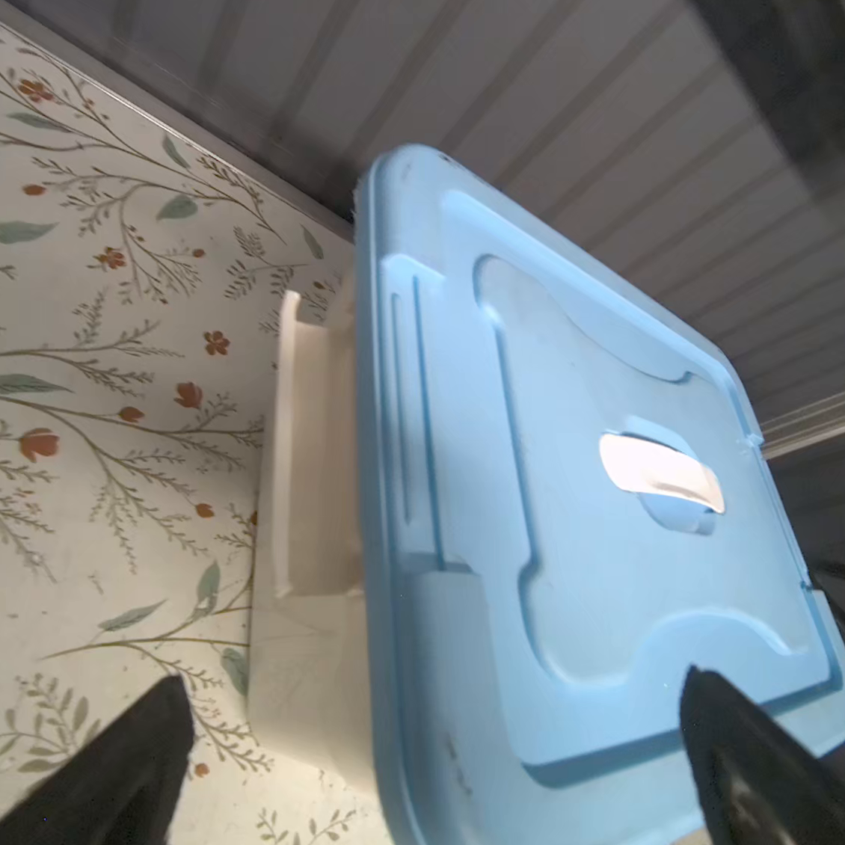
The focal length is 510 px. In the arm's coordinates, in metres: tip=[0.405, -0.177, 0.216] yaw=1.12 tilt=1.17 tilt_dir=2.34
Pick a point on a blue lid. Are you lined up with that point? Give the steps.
Blue lid: pixel (553, 590)
Going straight down, the gripper lands at: (152, 744)
Gap right in the image ≈ 0.068 m
Gap up in the image ≈ 0.035 m
Image right, in the arm's axes = (cos(yaw), sin(yaw)) = (cos(1.12), sin(1.12)) = (0.436, 0.900)
Image up, in the arm's axes = (-sin(yaw), cos(yaw)) = (-0.900, 0.436)
Move = gap right × image right + gap up × image up = 0.068 × (0.436, 0.900) + 0.035 × (-0.900, 0.436) = (-0.002, 0.076) m
New position = tip + move = (0.405, -0.177) + (-0.002, 0.076) = (0.403, -0.101) m
Distance to move = √((-0.002)² + 0.076²) = 0.076 m
Lined up (within 0.02 m)? 0.076 ≥ 0.02, so no
